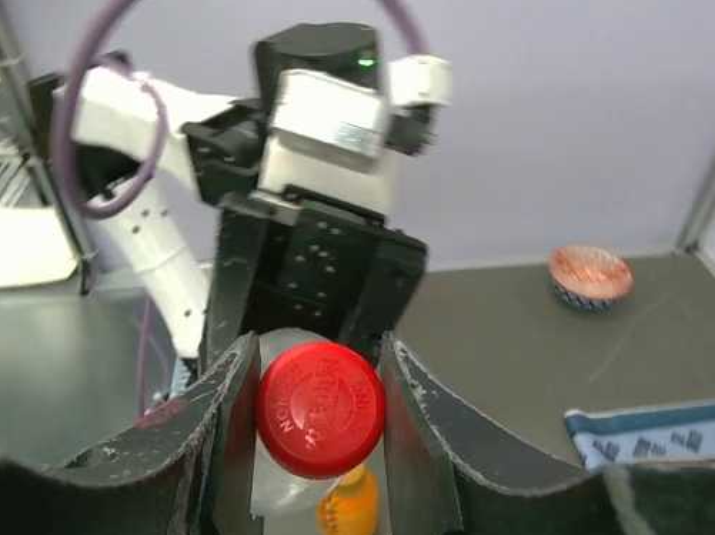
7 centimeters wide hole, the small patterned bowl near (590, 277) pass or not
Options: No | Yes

No

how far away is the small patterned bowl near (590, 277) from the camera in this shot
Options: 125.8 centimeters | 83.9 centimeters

83.9 centimeters

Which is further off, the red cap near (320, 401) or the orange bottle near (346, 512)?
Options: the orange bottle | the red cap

the orange bottle

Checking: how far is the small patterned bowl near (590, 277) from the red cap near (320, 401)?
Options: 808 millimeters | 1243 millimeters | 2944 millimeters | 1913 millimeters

808 millimeters

